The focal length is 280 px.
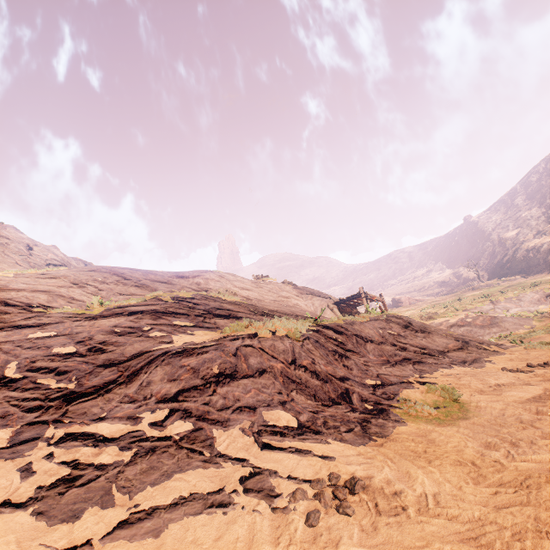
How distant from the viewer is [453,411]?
4.47 metres

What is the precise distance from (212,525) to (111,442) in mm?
1758

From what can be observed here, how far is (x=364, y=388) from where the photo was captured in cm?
521

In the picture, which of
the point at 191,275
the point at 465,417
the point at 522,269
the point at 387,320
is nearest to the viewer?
the point at 465,417

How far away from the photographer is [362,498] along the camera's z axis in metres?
2.44

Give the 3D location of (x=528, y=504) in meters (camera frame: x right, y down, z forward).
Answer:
(2.03, 1.83, 2.20)

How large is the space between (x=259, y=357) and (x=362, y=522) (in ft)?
9.43

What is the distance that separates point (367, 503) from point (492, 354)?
9224 mm

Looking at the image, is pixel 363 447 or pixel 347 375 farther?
pixel 347 375

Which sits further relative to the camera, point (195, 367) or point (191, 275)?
point (191, 275)

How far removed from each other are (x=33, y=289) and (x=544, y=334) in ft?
78.9

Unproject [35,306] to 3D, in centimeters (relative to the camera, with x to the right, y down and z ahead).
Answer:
(-743, 97, 854)

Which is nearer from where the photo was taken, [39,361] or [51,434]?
[51,434]

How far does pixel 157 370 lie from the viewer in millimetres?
4598

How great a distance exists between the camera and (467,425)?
3.99 meters

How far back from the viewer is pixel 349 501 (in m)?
2.41

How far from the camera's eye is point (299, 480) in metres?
2.63

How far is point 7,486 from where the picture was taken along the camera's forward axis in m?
2.55

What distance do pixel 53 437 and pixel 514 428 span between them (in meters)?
5.84

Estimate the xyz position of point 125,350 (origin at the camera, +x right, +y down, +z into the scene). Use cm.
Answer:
(-308, 154, 565)

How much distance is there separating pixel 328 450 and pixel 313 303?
15.2 metres

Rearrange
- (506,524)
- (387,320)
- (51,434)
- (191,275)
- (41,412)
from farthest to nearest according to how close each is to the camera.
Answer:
(191,275)
(387,320)
(41,412)
(51,434)
(506,524)

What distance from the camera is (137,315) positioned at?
7.59 meters
